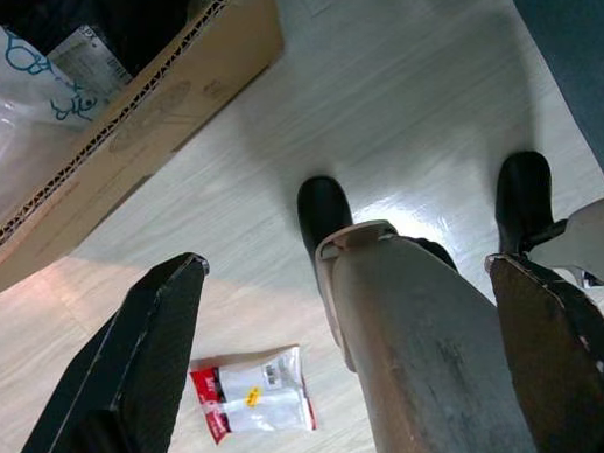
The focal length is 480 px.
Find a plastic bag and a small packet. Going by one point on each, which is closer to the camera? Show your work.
Plastic bag: pixel (13, 115), depth ≈ 27.6 cm
Small packet: pixel (259, 392), depth ≈ 68.4 cm
Comparison: 27.6 < 68.4
Closer to the camera: plastic bag
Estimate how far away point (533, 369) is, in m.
0.089
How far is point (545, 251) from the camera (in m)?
0.519
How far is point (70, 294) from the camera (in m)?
0.638
